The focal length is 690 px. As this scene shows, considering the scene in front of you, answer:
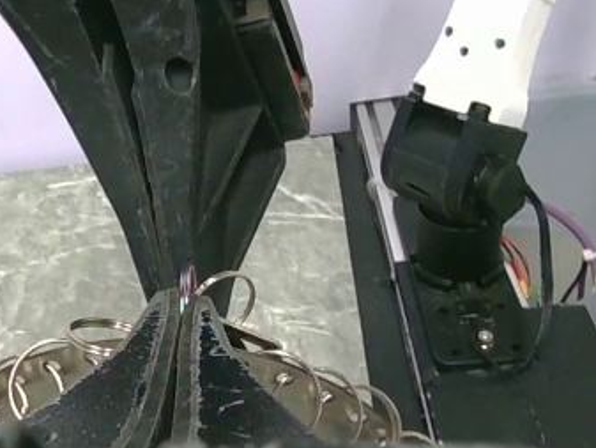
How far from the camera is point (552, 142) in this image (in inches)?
27.46

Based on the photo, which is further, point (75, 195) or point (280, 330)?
point (75, 195)

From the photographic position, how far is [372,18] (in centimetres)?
74.1

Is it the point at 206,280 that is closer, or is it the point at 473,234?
the point at 206,280

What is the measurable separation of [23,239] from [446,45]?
43.2 centimetres

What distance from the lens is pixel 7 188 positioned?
0.732 m

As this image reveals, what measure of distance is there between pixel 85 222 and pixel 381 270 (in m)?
0.293

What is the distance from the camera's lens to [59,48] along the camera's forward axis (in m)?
0.165

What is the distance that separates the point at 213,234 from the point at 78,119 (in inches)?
1.85

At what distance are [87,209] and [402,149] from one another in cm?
35.5

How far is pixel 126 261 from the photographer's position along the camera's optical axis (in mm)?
615

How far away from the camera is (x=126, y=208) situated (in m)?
0.177

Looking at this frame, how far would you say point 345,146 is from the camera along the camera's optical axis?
74.1 cm

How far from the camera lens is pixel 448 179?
45.3 centimetres

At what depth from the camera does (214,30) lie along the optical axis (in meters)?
0.178

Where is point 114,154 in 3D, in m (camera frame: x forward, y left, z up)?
(0.174, 0.047, 0.018)

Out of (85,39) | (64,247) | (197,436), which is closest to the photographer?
(197,436)

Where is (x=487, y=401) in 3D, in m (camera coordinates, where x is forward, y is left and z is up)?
(0.463, -0.121, -0.114)

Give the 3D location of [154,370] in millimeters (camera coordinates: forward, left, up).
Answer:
(98, 21, -21)

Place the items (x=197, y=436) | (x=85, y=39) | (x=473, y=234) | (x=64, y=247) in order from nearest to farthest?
1. (x=197, y=436)
2. (x=85, y=39)
3. (x=473, y=234)
4. (x=64, y=247)

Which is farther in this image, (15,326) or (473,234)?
(15,326)

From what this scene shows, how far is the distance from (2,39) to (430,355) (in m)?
0.552

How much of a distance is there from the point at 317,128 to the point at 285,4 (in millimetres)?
608
